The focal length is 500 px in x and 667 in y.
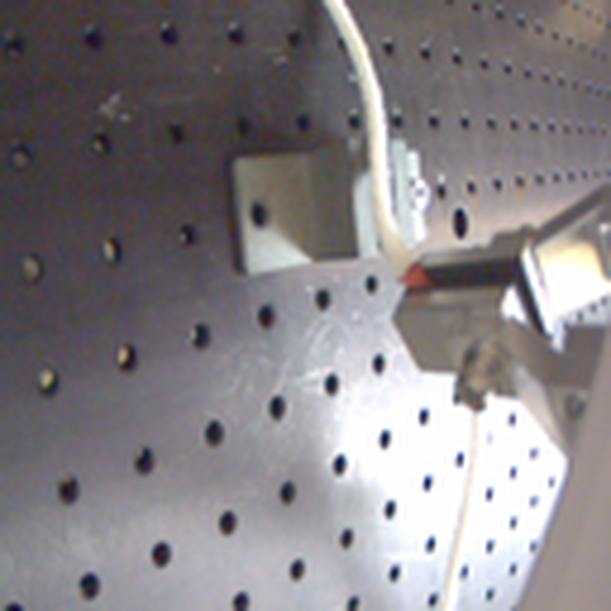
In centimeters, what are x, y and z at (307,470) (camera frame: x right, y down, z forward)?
(-0.1, 4.4, 18.0)

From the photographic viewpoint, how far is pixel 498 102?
0.251 metres

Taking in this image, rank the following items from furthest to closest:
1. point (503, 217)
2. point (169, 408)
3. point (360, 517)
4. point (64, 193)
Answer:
point (503, 217) → point (360, 517) → point (169, 408) → point (64, 193)

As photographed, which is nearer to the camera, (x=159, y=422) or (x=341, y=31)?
(x=159, y=422)

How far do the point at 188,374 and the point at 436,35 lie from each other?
164 mm

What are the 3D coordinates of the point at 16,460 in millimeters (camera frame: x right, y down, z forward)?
(-82, 32, 121)

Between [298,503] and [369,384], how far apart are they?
46 millimetres

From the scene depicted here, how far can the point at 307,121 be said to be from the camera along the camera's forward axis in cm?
17.9

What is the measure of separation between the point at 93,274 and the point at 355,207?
8.0cm

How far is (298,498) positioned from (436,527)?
8.4cm

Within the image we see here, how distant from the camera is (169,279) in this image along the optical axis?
148mm

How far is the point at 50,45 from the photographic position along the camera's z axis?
12.4cm

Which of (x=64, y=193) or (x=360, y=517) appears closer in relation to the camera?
(x=64, y=193)

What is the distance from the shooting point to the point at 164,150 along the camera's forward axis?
5.75 inches

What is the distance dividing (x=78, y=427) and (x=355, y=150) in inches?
4.12

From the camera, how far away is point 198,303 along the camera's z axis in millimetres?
154

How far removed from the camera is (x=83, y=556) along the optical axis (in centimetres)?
13.2

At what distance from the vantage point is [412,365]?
211mm

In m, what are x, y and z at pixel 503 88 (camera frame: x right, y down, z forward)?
(0.107, -0.092, 0.254)

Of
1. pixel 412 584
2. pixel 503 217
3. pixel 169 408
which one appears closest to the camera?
pixel 169 408

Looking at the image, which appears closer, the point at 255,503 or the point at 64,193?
the point at 64,193

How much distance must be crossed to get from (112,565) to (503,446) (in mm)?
206

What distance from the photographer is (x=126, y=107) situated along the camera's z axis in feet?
0.454
